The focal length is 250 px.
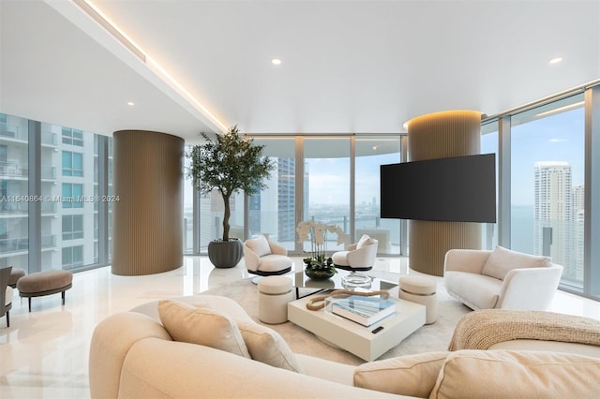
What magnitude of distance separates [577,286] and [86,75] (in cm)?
680

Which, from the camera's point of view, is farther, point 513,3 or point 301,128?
point 301,128

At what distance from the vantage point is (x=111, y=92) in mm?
2986

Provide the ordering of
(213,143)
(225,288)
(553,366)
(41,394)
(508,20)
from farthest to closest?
(213,143), (225,288), (508,20), (41,394), (553,366)

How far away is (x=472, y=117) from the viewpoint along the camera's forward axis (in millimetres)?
4293

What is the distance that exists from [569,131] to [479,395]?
5.04m

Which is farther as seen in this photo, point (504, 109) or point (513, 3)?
point (504, 109)

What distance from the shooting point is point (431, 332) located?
2434 mm

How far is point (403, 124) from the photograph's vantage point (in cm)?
495

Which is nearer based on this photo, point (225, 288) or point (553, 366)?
point (553, 366)

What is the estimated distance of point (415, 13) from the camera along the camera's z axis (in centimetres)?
210

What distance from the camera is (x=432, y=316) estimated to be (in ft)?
8.47

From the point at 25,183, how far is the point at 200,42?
386 cm

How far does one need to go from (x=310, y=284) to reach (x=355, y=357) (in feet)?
3.08

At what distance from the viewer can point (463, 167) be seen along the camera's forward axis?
13.4 ft

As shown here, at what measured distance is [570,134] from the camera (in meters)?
3.74

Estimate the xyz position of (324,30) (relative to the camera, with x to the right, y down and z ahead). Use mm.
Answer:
(229, -1563, 2293)

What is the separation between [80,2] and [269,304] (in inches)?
121

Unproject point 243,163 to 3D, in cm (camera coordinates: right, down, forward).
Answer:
(-111, -71, 487)

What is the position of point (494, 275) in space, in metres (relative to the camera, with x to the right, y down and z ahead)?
(2.35, 0.92, 3.00)

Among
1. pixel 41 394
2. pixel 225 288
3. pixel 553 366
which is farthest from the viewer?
pixel 225 288

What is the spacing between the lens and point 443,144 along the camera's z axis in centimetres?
439

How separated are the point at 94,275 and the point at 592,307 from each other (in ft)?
24.1
